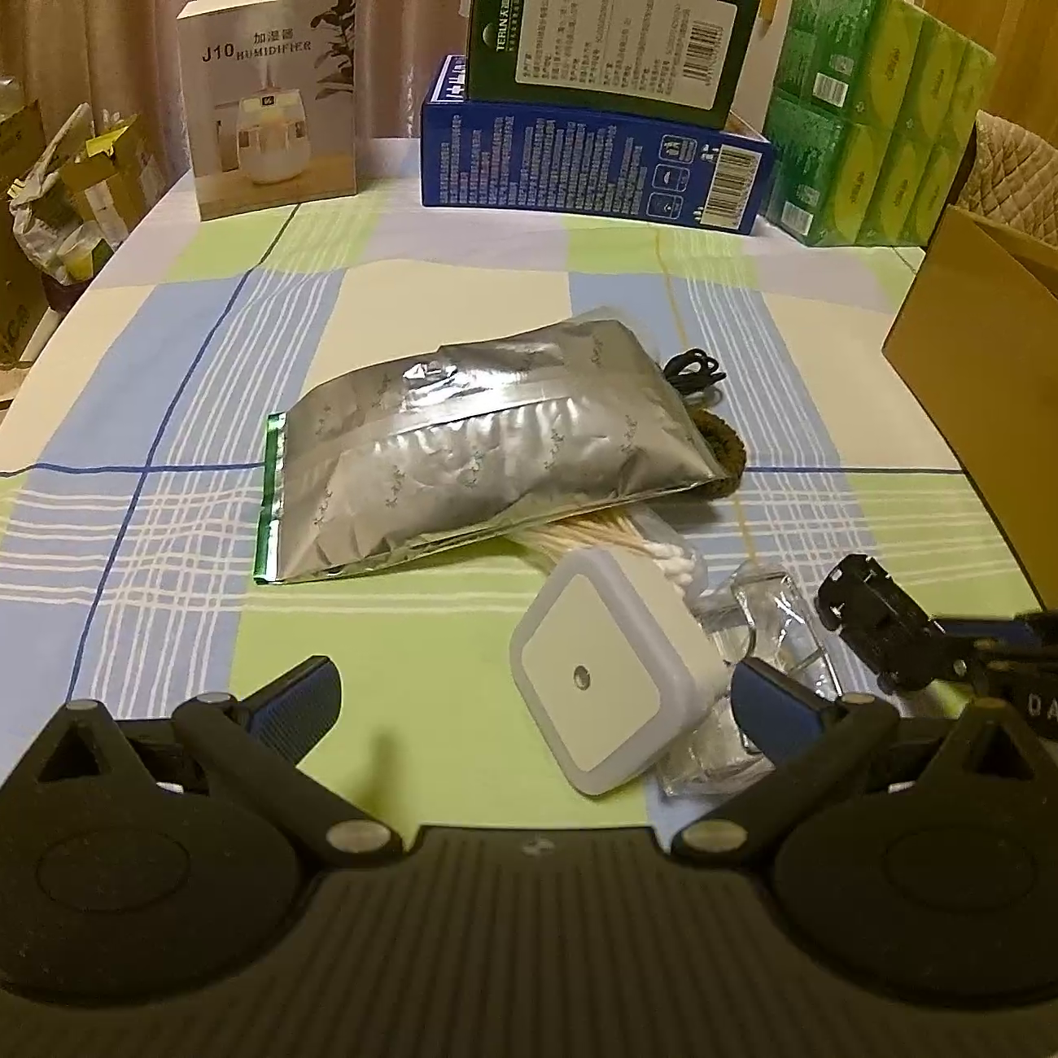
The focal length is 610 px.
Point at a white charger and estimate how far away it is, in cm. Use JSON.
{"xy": [614, 666], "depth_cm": 17.6}
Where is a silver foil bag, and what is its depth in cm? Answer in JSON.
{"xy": [411, 456], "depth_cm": 22.6}
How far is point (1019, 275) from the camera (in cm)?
24.3
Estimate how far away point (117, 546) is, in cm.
22.4
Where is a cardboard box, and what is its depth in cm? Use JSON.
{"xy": [510, 155], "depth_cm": 40.1}
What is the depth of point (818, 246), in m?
0.481
